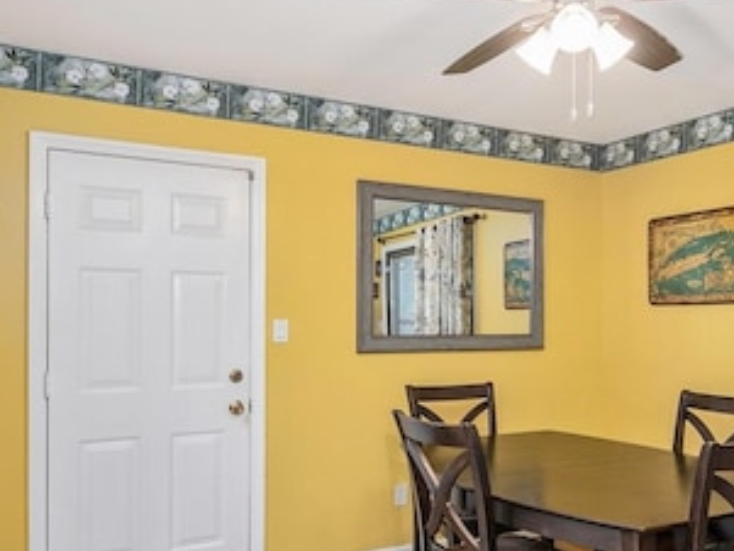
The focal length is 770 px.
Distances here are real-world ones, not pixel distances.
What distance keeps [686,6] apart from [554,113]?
1.50 meters

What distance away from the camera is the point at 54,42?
3454mm

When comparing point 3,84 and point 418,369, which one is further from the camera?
point 418,369

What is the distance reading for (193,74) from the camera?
3.76 meters

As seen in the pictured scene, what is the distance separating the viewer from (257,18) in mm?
3008

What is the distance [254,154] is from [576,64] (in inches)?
62.4

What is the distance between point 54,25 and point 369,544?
273 cm

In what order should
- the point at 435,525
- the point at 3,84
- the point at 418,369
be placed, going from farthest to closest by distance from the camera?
the point at 418,369, the point at 3,84, the point at 435,525

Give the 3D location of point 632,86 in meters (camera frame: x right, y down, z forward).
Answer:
(1.26, -0.89, 3.53)

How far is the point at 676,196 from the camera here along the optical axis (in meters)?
4.13

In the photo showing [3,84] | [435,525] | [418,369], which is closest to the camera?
[435,525]

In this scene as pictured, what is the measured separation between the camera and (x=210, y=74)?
3736 millimetres

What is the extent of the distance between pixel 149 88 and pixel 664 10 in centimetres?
228

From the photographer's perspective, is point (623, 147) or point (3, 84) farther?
point (623, 147)

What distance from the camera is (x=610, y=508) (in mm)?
2133

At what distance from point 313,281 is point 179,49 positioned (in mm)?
1207

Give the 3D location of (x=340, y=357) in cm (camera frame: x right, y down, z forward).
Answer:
(-12, 43, 401)

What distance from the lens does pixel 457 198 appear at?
169 inches

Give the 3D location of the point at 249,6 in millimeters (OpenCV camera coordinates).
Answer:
(-388, -943, 2903)

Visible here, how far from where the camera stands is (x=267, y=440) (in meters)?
3.83

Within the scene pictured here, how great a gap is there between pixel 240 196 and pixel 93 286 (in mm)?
764

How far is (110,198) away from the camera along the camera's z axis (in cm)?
366

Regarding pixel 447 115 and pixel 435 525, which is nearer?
pixel 435 525
